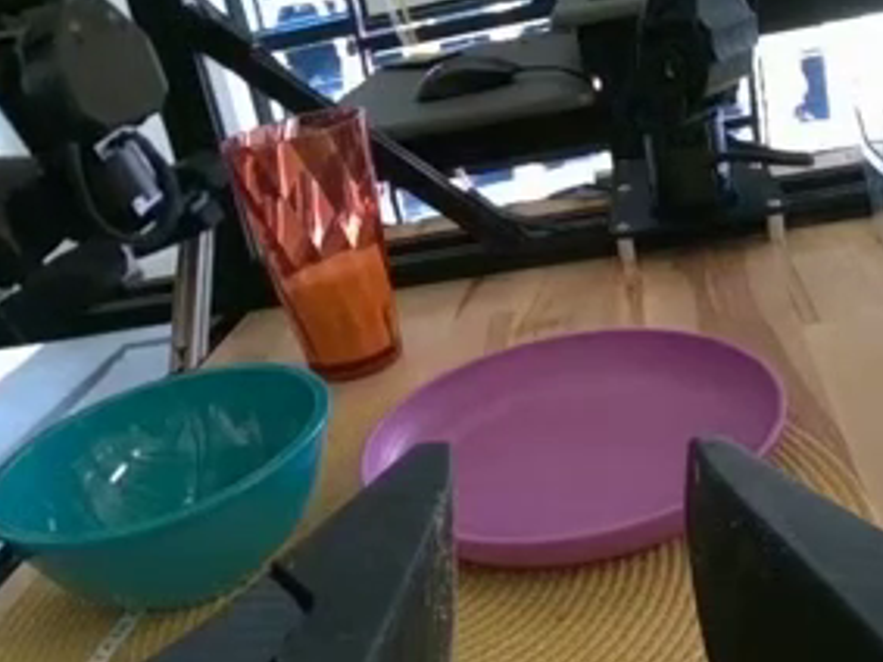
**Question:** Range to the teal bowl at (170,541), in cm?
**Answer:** 38.5

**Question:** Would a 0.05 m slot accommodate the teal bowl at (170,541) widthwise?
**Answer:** No.

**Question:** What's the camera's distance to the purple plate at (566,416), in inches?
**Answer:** 20.2

